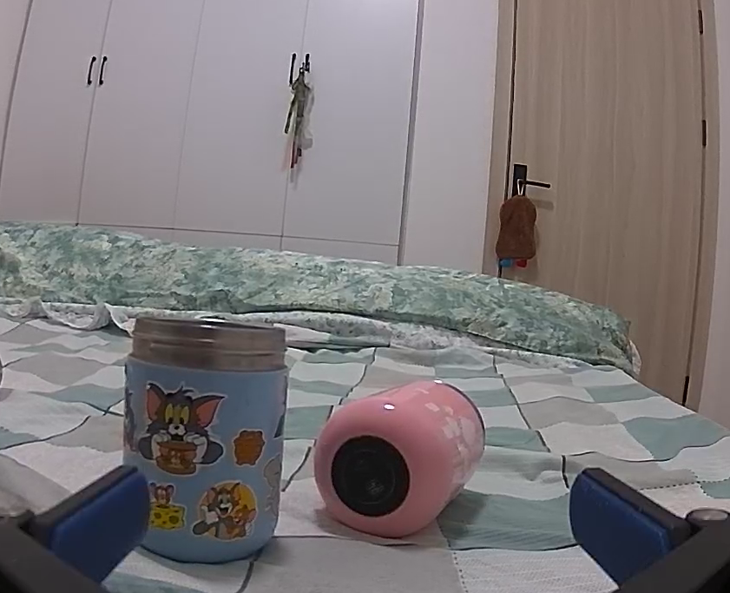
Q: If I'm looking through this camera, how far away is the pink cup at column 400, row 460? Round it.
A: ~0.33 meters
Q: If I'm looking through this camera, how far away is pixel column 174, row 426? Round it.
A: ~0.27 meters
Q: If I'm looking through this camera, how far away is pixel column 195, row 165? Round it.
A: ~2.37 meters
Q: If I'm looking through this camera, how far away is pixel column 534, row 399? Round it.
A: ~0.73 meters
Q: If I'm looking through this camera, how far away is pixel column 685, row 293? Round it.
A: ~2.26 meters
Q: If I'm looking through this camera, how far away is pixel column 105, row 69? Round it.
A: ~2.39 meters
